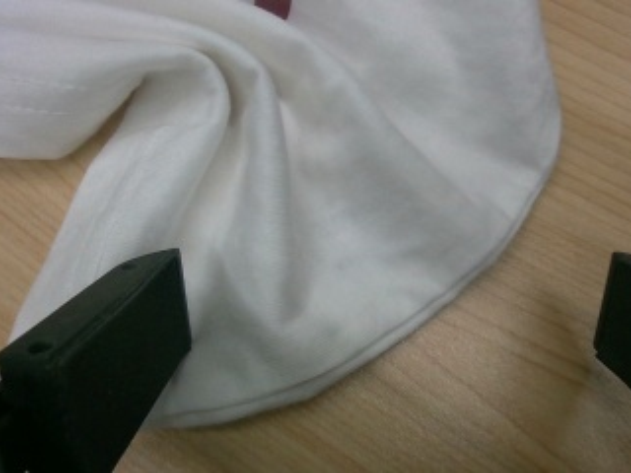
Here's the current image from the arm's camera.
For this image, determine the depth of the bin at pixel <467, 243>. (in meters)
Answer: No bin visible.
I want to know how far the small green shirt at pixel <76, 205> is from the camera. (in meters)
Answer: Not in this picture.
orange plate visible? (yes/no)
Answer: No.
